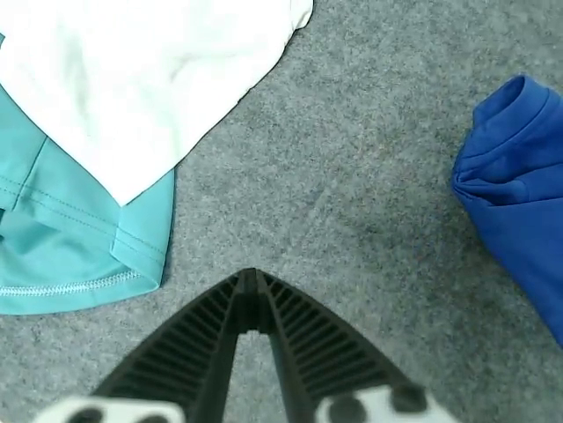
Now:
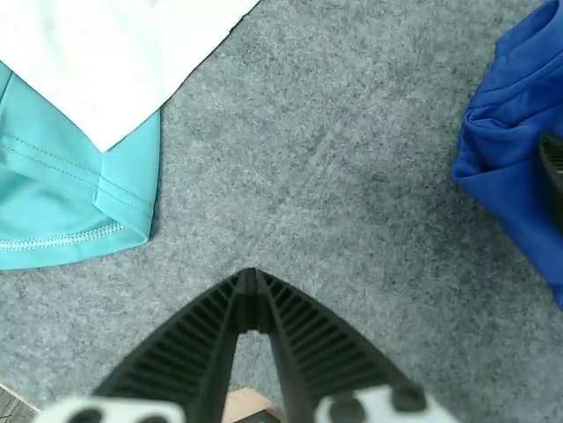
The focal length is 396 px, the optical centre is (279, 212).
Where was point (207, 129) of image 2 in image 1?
[216, 186]
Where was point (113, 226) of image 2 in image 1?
[127, 274]
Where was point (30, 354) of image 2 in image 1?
[40, 399]
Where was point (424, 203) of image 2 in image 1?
[415, 252]
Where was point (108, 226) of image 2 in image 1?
[122, 274]
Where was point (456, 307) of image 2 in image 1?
[451, 352]
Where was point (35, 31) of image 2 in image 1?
[69, 101]
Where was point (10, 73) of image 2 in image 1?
[45, 137]
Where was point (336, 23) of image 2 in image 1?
[331, 94]
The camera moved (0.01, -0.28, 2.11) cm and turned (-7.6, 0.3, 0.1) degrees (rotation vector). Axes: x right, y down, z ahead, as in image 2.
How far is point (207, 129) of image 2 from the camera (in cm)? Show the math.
Match in image 1: (216, 186)
Lens distortion: small
Corrected for the turn = (216, 186) rotated by (7.6, -0.3, -0.1) degrees = (213, 133)
Parallax in x = 213 - 207 = 6 px, too small to triangulate
Depth ≈ 23.9 cm
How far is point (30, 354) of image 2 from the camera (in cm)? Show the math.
Match in image 1: (40, 399)
Lens distortion: small
Corrected for the turn = (40, 399) rotated by (7.6, -0.3, -0.1) degrees = (50, 339)
Parallax in x = 50 - 30 = 20 px
Pixels from centre = 50 - 279 = -229 px
Depth = (focal length * move right - pixels from centre * move ahead) / parallax = (396 * 0.01 - (-229) * 2.11) / 20 = (3.96 - (-483.19)) / 20 = 487.15 / 20 = 24.4 cm
